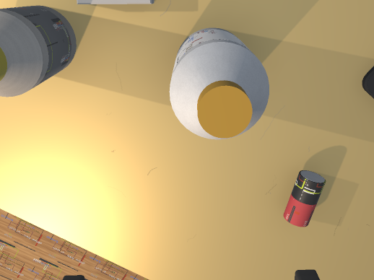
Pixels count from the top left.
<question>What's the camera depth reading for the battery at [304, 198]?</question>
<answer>35.5 centimeters.</answer>
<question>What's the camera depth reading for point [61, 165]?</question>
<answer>37.2 centimeters.</answer>
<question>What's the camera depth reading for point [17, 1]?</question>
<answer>31.7 centimeters.</answer>
